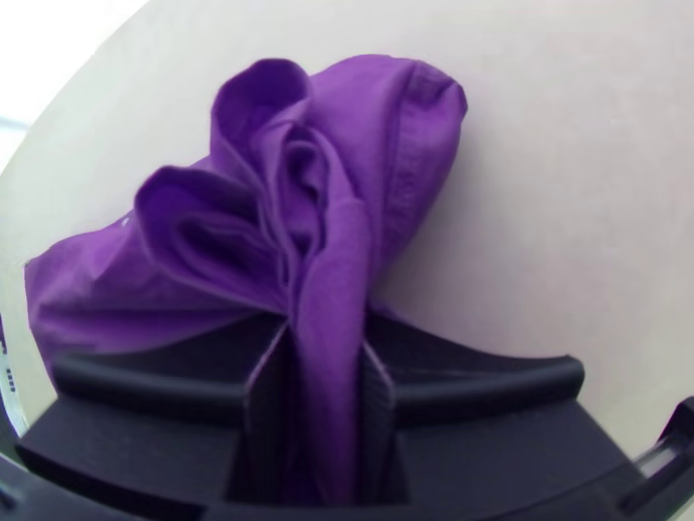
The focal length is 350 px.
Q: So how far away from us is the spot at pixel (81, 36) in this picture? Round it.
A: ~23 centimetres
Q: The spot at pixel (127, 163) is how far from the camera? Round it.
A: ~18 centimetres
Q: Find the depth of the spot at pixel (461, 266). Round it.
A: ~11 centimetres
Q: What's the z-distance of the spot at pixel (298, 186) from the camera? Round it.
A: ~8 centimetres
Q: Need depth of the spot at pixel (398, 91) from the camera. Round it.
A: ~8 centimetres
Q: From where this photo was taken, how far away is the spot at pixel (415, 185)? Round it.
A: ~9 centimetres
